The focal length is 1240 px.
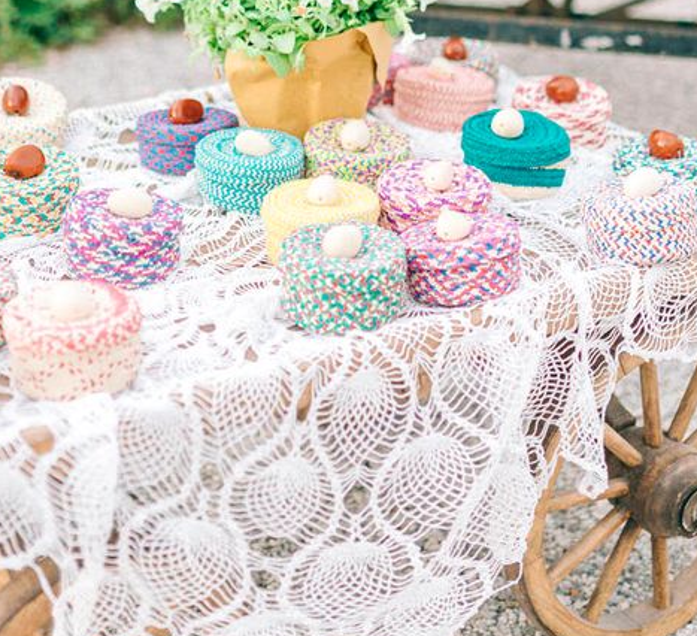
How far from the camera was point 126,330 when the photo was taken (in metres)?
1.24

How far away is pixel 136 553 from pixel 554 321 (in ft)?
1.84

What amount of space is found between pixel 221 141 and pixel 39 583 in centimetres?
69

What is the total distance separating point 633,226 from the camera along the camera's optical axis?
1.53 m

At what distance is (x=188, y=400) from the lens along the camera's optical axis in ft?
4.12

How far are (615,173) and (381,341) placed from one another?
568 mm

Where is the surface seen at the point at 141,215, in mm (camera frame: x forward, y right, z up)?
(1459, -246, 121)

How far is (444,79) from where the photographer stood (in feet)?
6.35

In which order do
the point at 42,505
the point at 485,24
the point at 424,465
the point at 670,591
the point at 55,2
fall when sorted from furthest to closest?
the point at 55,2
the point at 485,24
the point at 670,591
the point at 424,465
the point at 42,505

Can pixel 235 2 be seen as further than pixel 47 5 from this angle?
No

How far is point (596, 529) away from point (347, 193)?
63cm

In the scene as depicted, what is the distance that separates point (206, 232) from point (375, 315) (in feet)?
1.07

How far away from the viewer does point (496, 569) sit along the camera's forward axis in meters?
1.54

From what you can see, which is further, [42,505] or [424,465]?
[424,465]

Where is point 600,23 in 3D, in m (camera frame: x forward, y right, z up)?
(2.74, 0.55, 0.65)

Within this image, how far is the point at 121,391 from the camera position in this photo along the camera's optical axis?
1276 millimetres

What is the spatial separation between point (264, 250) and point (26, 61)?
2.72 meters

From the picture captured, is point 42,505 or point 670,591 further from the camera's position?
point 670,591

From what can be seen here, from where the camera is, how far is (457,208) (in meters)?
1.55

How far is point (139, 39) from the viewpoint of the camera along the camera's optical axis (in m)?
4.29

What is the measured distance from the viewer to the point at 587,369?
1.52m

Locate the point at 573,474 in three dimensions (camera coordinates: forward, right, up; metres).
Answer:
(2.25, 0.40, -0.28)

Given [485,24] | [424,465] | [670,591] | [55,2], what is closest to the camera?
[424,465]
